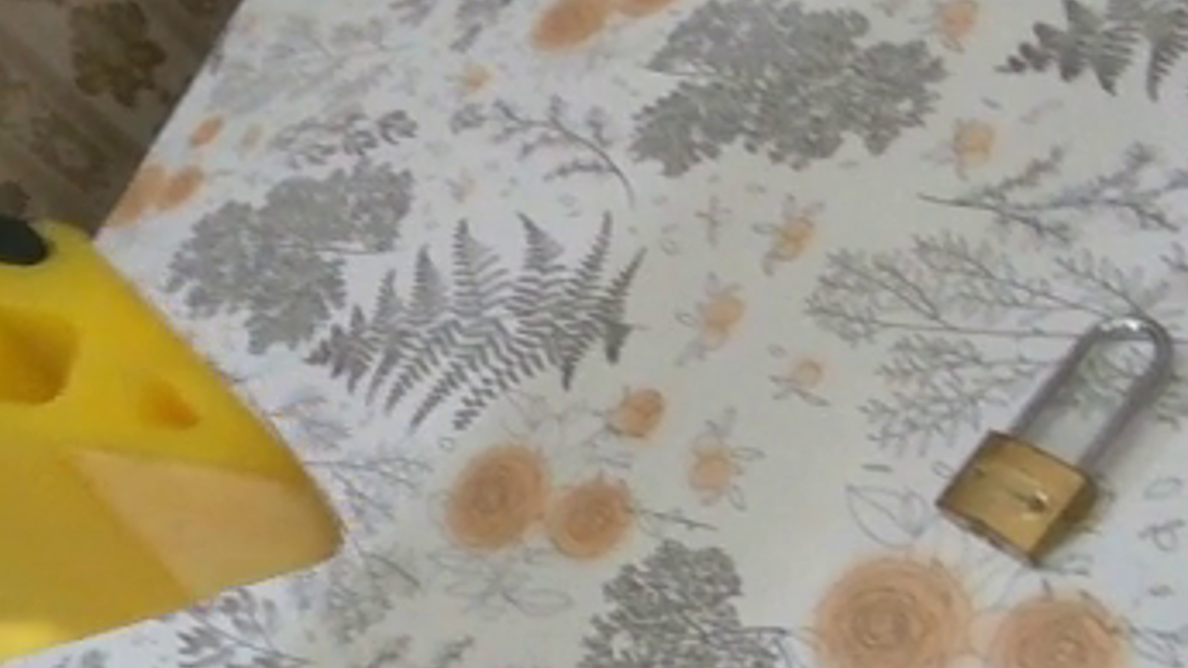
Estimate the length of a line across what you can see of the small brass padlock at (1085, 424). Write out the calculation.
Real size ~ 7.2 cm
Endpoints: (981, 536), (1169, 334)
Size in the image = sqrt((1169 - 981)**2 + (536 - 334)**2) = 276 px
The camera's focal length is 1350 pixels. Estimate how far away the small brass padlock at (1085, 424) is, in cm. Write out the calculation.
Depth = focal length * real size / size in the image = 1350 * 7.2 / 276 = 35.2 cm
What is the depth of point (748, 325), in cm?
44.0
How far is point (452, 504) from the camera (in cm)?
47.5
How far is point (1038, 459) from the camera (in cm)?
34.3
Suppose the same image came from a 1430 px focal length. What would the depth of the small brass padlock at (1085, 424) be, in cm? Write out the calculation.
Depth = focal length * real size / size in the image = 1430 * 7.2 / 276 = 37.3 cm
